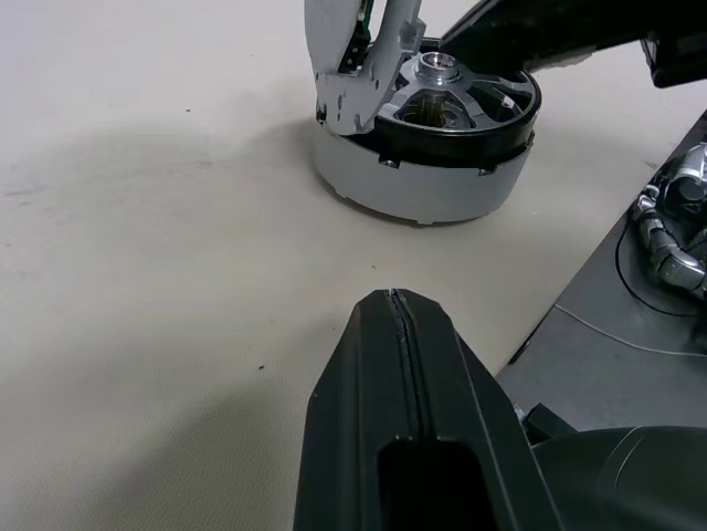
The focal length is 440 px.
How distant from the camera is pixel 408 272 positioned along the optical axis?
0.166 meters

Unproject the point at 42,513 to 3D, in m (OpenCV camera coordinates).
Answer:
(-0.071, 0.056, 0.098)

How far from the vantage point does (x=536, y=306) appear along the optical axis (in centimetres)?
16.0

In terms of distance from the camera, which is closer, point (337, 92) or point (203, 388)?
point (203, 388)

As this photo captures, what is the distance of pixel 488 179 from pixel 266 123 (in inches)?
4.53

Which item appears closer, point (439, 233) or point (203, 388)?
point (203, 388)

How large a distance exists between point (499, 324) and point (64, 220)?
165 millimetres

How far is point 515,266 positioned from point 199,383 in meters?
0.124

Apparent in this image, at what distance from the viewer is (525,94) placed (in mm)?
174

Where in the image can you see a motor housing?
(413, 183)

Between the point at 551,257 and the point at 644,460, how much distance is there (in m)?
0.208

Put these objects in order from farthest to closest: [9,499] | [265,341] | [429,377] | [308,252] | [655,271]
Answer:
[655,271] > [308,252] > [265,341] > [9,499] > [429,377]

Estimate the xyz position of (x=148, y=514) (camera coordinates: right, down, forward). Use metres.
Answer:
(-0.048, 0.058, 0.100)

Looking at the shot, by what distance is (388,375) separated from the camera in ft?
0.210

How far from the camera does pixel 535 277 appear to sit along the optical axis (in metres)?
0.170

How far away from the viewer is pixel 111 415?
114 mm

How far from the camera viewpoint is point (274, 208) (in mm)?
181

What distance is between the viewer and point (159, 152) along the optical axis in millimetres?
196
